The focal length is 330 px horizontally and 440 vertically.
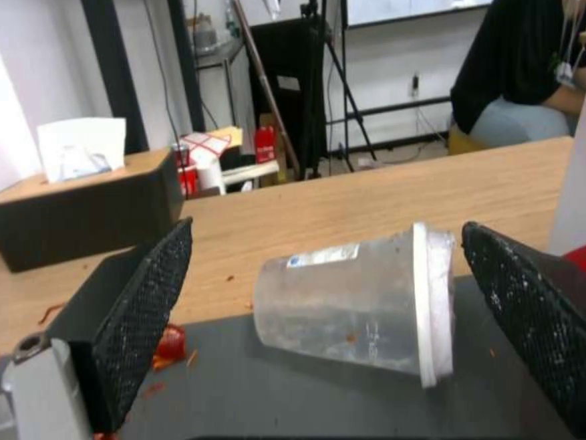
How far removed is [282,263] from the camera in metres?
0.275

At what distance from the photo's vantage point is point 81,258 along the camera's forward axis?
0.455 metres

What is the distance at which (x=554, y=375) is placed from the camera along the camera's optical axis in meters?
0.077

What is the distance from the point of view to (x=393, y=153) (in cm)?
257.2

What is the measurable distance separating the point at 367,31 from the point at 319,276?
2.393 m

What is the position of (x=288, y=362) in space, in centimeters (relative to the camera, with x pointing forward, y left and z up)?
(28.2, 0.4, -9.3)

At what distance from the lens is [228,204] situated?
1.720 feet

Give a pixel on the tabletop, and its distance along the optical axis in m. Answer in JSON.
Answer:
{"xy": [351, 200], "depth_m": 0.484}

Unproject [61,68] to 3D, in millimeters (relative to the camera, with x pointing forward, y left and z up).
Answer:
(582, 418, 205)

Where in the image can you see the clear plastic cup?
[357, 303]

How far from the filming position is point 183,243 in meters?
0.115

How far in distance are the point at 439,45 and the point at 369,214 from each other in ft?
7.855

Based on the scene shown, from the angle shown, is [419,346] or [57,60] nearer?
[419,346]

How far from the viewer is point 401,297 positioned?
0.695 feet

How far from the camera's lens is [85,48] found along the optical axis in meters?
0.644

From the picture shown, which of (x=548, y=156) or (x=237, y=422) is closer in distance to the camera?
(x=237, y=422)

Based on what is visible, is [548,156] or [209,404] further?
[548,156]

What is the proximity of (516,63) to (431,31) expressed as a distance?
122.3 centimetres

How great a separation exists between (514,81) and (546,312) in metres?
1.550
